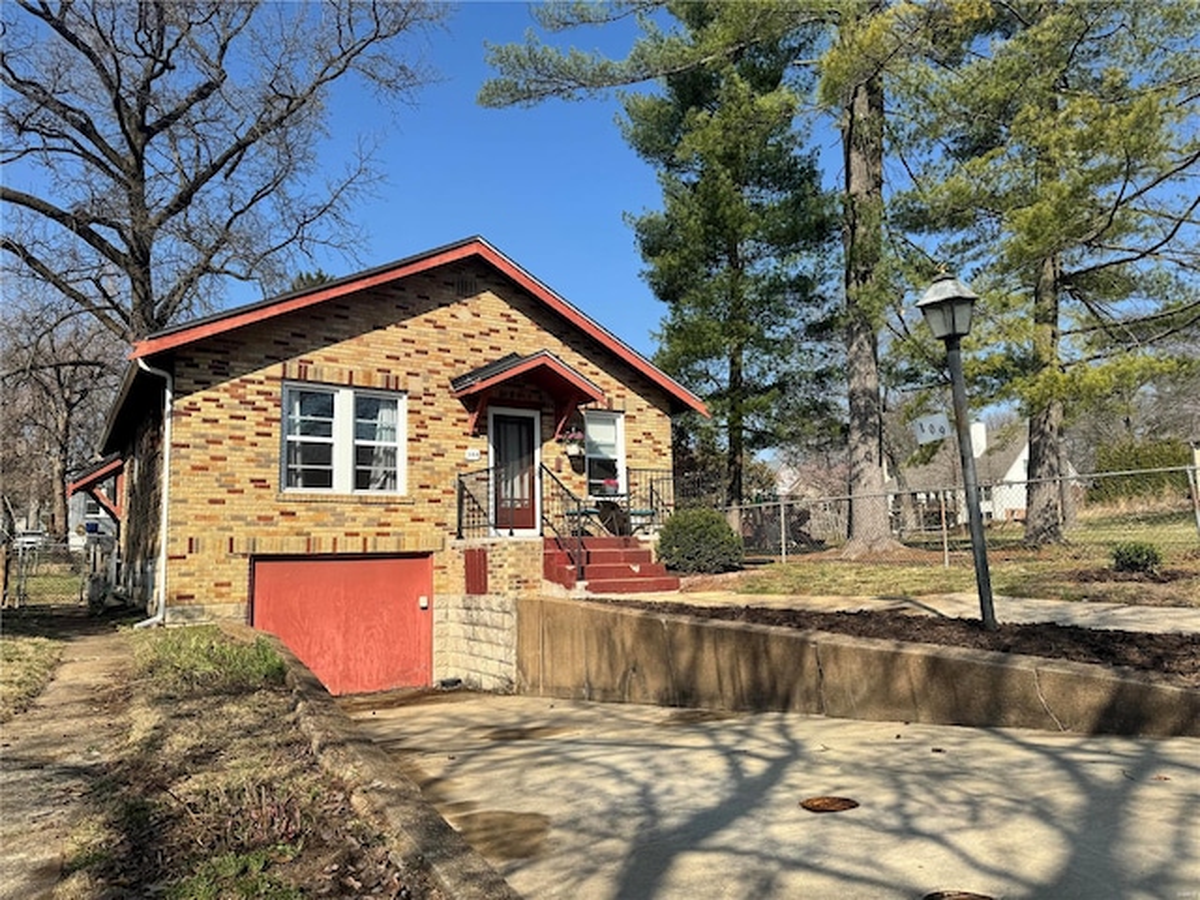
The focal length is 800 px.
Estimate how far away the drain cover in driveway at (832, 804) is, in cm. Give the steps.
Opposite edges: (800, 805), (859, 803)
Actual size ≈ 28.2 cm
Size in the image = √((859 - 800)² + (805 - 803)²) = 59 px
Distance from the camera = focal length × actual size / size in the image = 800 × 28.2 / 59 = 382.4 cm
